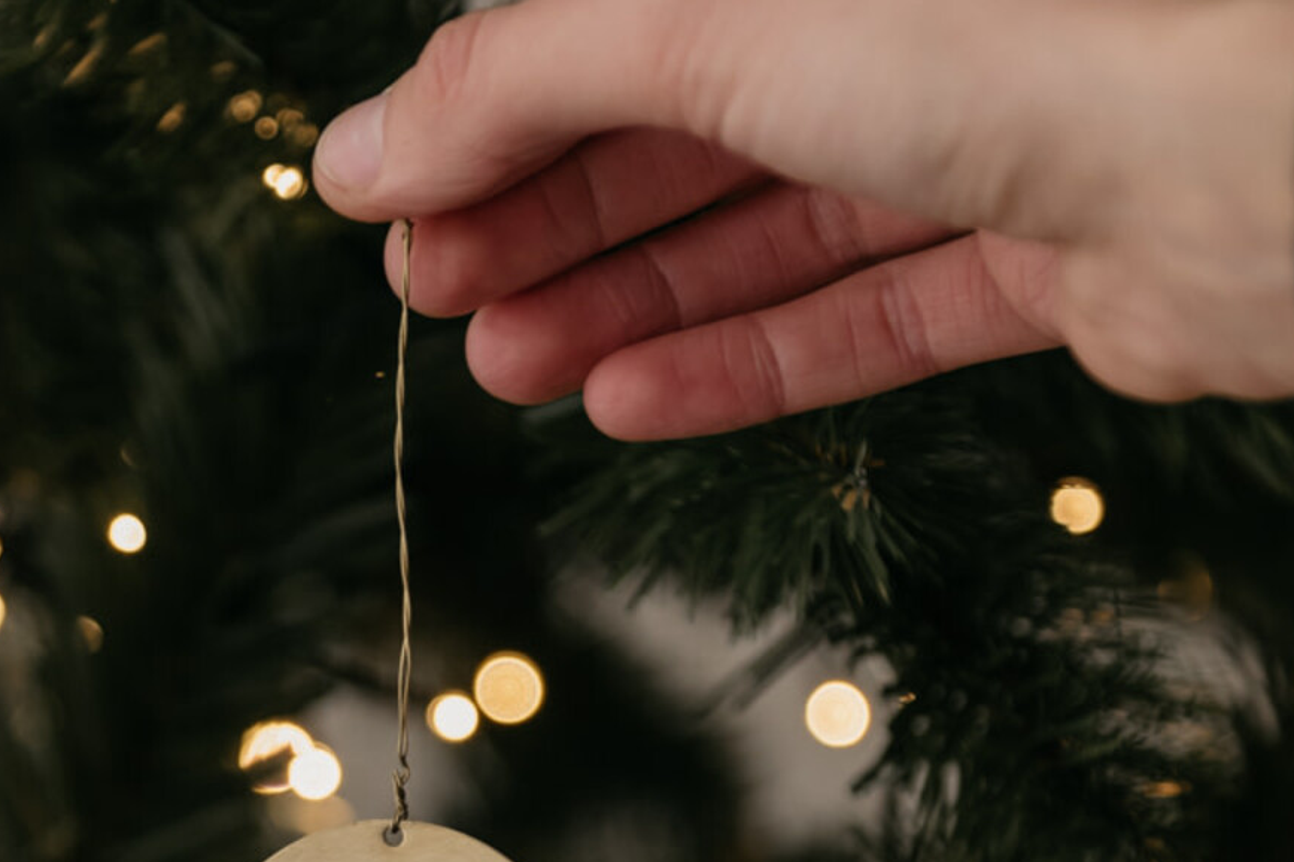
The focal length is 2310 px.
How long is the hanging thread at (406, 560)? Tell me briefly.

Around 8.8 cm long.

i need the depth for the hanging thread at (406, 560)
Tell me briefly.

Looks like 33.0 cm.

